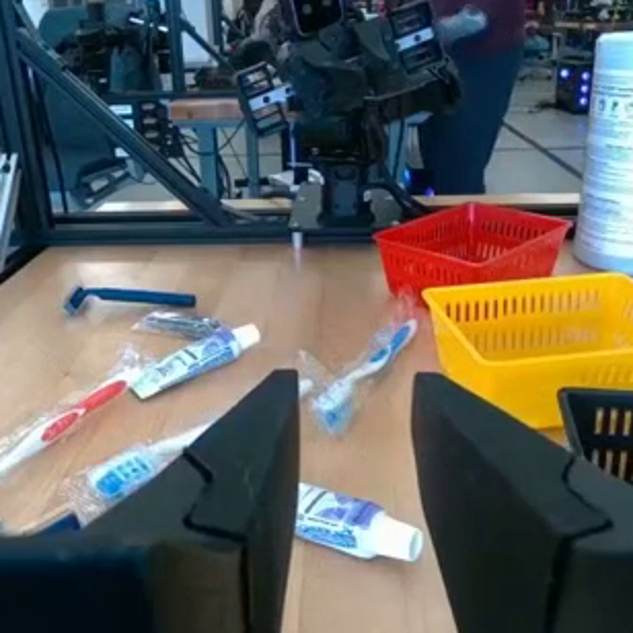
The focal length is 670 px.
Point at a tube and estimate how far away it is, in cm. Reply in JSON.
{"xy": [346, 525], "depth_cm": 32.1}
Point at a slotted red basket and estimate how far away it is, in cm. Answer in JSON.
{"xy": [473, 243], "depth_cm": 67.0}
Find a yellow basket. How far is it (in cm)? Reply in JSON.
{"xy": [537, 336], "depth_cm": 47.0}
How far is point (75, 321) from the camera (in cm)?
58.1
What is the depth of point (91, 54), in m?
1.923
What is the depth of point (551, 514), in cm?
6.2
